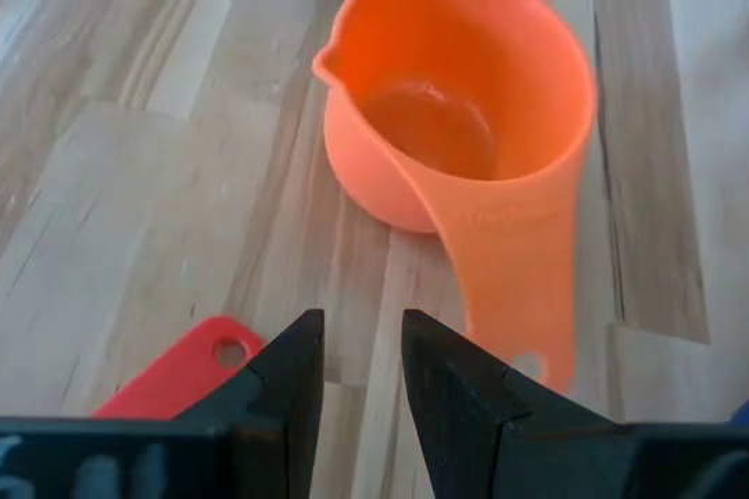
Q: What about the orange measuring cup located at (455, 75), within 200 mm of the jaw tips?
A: yes
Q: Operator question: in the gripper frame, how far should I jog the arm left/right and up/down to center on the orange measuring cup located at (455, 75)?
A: 43 mm right, then 61 mm up
